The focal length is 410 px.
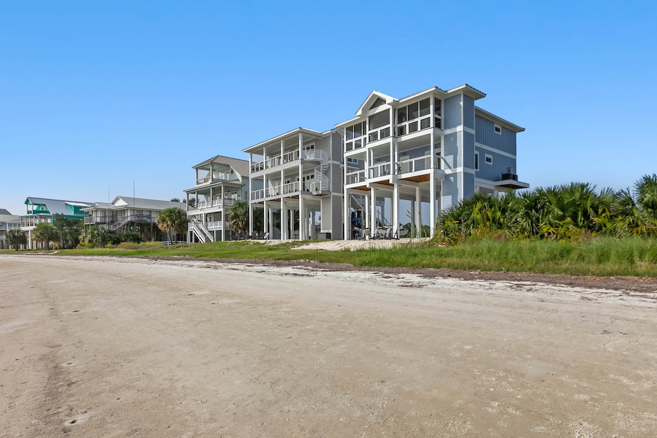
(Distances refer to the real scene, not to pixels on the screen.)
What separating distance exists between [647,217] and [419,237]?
406 inches

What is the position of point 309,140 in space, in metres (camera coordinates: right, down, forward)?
(-1.94, -8.13, 42.11)

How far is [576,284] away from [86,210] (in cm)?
8562

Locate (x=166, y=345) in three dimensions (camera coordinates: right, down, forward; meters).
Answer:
(-1.83, 1.43, 4.73)

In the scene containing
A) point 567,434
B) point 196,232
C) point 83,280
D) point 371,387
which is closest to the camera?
point 567,434

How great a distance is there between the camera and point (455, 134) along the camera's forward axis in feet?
92.1

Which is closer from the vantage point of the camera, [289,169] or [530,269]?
[530,269]

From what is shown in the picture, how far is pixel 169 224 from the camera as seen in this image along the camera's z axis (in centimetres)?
5729

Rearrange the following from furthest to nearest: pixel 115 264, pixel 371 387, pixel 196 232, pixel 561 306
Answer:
pixel 196 232 > pixel 115 264 > pixel 561 306 > pixel 371 387

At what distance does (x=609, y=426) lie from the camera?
99.8 inches

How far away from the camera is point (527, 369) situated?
3552 millimetres

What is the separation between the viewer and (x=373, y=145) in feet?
101

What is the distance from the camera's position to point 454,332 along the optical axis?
486 cm

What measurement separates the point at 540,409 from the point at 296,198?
1546 inches

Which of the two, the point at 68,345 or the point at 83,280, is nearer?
the point at 68,345

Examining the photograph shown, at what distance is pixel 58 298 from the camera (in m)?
9.30

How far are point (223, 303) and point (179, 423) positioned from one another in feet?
15.5

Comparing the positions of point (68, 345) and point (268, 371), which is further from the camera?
point (68, 345)

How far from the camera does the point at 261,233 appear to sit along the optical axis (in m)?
47.0

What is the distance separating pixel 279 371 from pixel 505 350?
88.4 inches

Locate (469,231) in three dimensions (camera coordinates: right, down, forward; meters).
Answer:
(6.44, 0.56, 18.51)

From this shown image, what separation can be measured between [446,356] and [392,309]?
8.12ft

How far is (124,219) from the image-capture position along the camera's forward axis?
7033 centimetres
